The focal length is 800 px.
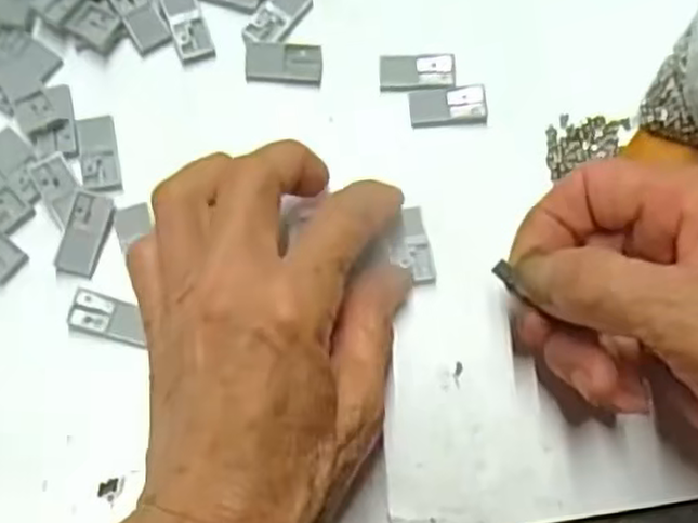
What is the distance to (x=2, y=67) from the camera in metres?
0.285

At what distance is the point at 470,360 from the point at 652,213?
7.5 centimetres

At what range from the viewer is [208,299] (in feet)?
0.698

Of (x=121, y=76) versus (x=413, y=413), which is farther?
(x=121, y=76)

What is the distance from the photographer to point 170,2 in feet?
0.967

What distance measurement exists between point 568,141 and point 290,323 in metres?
0.143

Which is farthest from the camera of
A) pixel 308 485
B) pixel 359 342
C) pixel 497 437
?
pixel 497 437

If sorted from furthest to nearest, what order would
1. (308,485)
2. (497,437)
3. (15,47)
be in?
(15,47), (497,437), (308,485)

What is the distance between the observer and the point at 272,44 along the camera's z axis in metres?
0.293

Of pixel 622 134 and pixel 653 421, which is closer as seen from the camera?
pixel 653 421

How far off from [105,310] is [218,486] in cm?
9.1

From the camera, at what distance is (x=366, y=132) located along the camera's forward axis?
288mm

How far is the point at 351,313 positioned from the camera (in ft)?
0.781

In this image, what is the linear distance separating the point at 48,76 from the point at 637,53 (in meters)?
0.219

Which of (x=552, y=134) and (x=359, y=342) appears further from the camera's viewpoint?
(x=552, y=134)

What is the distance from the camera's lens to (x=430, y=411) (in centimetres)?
25.9

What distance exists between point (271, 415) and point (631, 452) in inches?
4.85

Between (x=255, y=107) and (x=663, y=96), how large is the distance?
148 mm

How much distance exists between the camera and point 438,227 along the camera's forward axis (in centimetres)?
27.8

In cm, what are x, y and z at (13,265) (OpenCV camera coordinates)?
(-11.3, 0.1, 26.8)

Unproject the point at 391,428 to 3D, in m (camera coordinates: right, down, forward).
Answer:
(0.014, 0.054, 0.260)

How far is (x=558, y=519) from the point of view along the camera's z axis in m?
0.249

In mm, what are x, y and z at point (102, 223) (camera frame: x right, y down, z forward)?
(-84, -13, 270)
